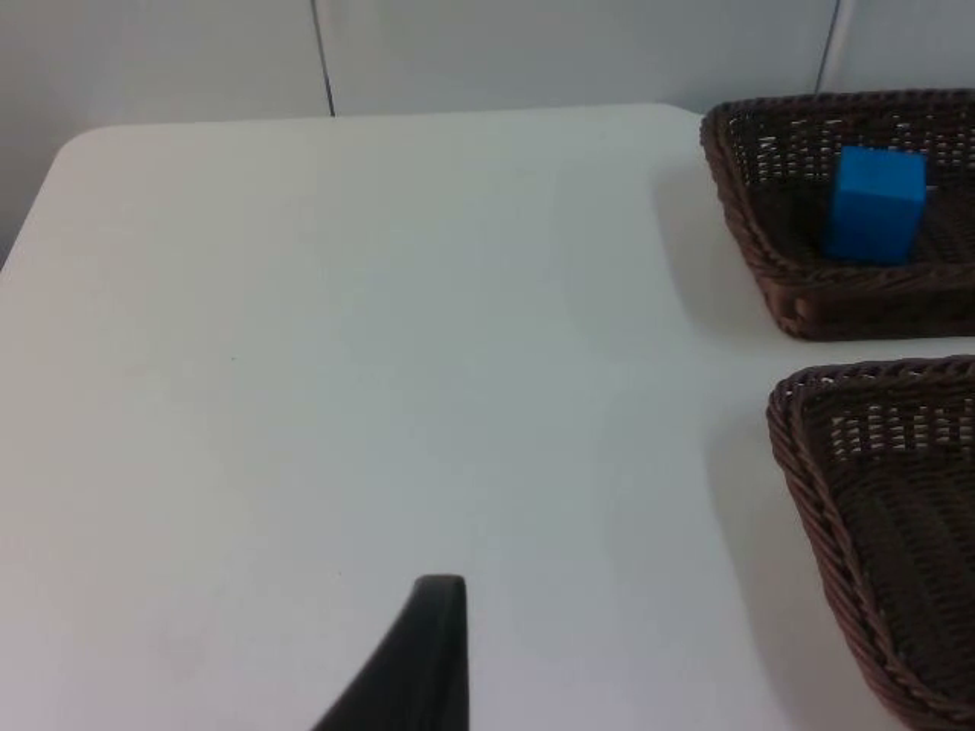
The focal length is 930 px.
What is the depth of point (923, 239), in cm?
61.5
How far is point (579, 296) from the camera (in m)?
0.607
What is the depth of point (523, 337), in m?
0.582
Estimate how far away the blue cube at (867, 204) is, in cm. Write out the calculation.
True size ≈ 5.2 cm
Endpoints: (832, 200), (922, 212)
Size in pixels = √((922 − 832)² + (212 − 200)²) = 91 px
Depth = focal length × true size ÷ size in pixels = 930 × 5.2 ÷ 91 = 53.1 cm
